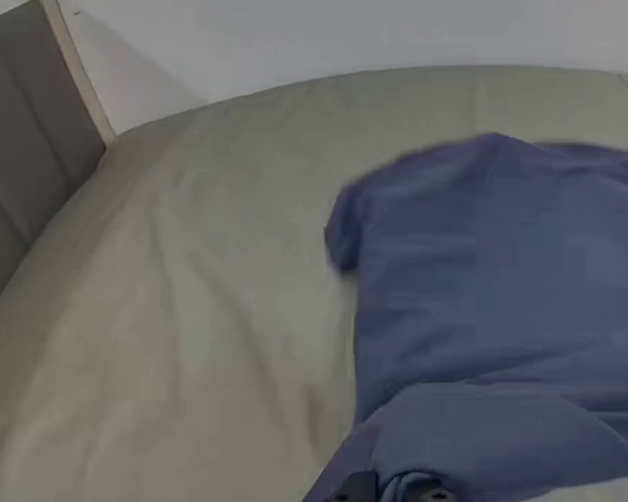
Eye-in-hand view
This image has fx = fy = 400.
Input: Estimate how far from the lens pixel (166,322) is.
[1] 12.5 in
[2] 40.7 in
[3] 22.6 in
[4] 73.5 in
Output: [1] 12.5 in
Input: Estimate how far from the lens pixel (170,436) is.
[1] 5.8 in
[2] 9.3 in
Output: [2] 9.3 in
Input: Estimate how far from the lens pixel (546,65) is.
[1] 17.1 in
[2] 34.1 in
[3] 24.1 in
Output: [3] 24.1 in
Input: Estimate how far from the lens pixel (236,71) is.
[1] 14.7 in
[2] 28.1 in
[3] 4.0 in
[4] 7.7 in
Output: [2] 28.1 in
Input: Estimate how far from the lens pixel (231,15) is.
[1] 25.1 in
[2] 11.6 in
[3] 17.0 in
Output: [1] 25.1 in
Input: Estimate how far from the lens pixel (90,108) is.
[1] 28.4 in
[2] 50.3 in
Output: [1] 28.4 in
